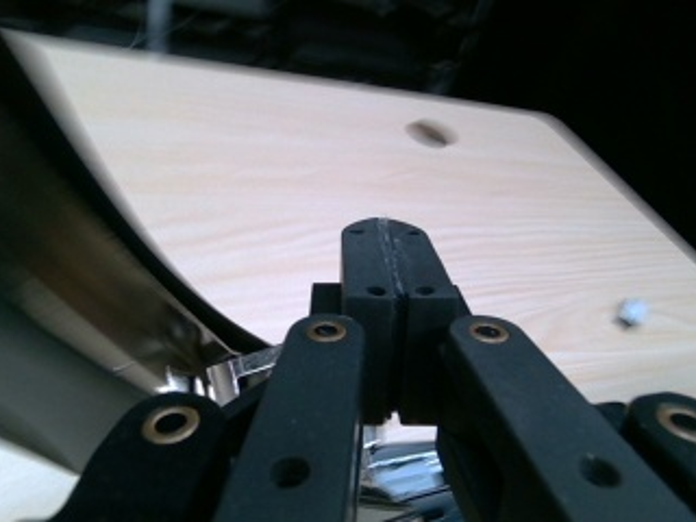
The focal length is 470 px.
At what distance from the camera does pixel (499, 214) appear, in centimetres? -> Close to 44.6 cm.
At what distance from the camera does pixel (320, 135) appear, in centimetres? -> Close to 43.7 cm.
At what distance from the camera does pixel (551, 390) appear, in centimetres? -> Close to 6.3 cm.
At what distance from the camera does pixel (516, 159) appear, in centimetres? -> Close to 54.8 cm.
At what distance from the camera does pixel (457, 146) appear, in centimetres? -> Close to 52.0 cm.
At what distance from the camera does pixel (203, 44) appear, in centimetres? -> Close to 174.0 cm.
